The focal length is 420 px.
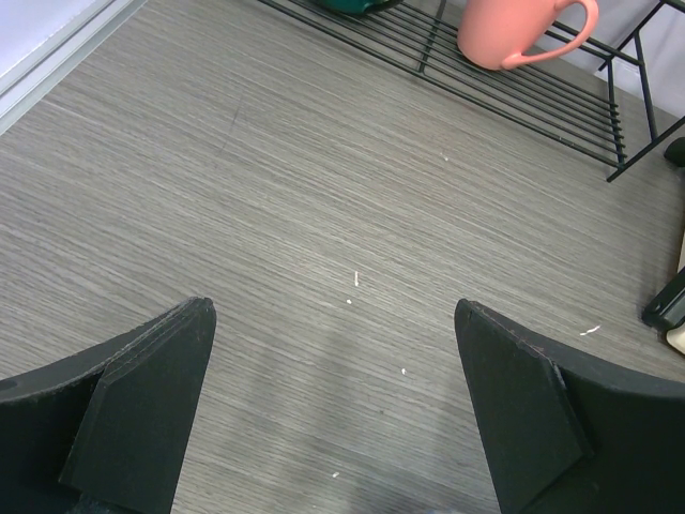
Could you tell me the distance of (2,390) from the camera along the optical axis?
0.215 feet

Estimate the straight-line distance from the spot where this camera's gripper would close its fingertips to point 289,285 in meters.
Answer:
0.120

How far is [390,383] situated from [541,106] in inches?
12.64

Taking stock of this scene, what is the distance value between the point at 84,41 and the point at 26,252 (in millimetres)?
173

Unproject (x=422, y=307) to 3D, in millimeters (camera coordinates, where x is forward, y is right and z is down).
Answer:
(283, 53, 33)

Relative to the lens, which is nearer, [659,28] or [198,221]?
[198,221]

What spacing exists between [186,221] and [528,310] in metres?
0.245

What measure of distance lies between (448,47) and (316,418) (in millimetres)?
360

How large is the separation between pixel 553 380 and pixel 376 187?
0.244 metres

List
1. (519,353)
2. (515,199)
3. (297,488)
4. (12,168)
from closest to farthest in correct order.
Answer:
(519,353) < (297,488) < (12,168) < (515,199)

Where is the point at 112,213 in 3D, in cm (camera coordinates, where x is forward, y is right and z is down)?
(25.6, -14.2, -2.8)

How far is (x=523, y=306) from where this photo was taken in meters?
0.306

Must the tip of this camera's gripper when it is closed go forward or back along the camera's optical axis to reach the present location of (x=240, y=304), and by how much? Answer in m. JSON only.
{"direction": "forward", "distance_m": 0.103}

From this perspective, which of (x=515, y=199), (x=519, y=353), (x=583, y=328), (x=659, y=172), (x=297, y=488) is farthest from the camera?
(x=659, y=172)

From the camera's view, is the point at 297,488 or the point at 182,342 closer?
the point at 182,342

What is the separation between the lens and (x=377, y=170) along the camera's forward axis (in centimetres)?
32.5

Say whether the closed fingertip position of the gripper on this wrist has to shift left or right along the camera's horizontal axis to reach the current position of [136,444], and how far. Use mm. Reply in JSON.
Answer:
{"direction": "left", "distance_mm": 41}

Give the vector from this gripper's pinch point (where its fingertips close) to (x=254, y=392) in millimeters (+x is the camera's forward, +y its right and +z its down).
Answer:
(83, -46, 56)

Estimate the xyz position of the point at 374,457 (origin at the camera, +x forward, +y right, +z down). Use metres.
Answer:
(0.234, 0.017, 0.111)

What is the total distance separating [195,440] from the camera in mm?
215

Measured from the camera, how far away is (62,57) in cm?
29.5

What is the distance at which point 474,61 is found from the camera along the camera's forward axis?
0.394 metres

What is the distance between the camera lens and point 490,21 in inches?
14.05

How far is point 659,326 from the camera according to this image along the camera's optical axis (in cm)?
32.1

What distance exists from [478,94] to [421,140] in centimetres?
9.5

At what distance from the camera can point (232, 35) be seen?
1.140 ft
